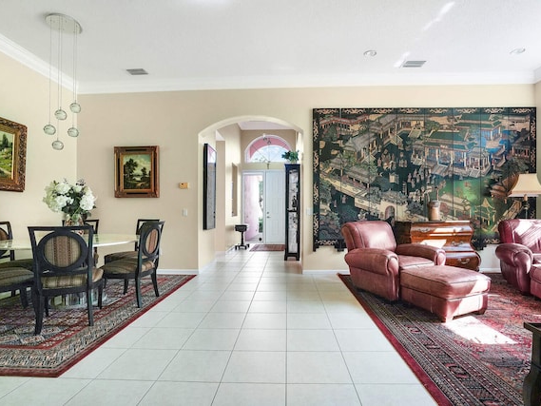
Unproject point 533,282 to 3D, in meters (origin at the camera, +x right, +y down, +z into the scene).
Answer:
(3.30, 1.00, 3.65)

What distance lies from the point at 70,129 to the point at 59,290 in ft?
6.80

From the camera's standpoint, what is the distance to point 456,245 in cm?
465

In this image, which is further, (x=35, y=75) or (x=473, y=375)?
(x=35, y=75)

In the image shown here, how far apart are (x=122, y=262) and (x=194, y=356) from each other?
184 centimetres

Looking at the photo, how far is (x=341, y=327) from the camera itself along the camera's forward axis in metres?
2.96

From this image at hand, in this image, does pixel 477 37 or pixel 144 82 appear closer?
pixel 477 37

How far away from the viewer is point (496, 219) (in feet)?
16.7

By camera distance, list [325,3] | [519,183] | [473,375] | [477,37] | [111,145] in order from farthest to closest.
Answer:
[111,145]
[519,183]
[477,37]
[325,3]
[473,375]

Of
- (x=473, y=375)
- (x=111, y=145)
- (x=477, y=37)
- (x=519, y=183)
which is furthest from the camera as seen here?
(x=111, y=145)

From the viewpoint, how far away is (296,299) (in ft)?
12.7

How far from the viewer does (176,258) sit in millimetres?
5491

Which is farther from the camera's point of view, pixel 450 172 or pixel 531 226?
pixel 450 172

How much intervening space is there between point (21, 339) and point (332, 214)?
433cm

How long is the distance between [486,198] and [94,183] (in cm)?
704

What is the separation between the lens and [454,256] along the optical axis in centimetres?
454

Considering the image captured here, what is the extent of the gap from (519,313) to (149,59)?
19.6 feet

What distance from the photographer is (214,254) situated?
668cm

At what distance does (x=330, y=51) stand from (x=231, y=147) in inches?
187

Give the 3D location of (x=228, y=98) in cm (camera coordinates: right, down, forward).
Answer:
(-75, -189, 543)

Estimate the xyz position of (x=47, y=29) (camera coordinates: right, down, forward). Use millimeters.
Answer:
(-2868, -2224, 3924)

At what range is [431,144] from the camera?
5.18 meters

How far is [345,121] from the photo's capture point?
17.3ft
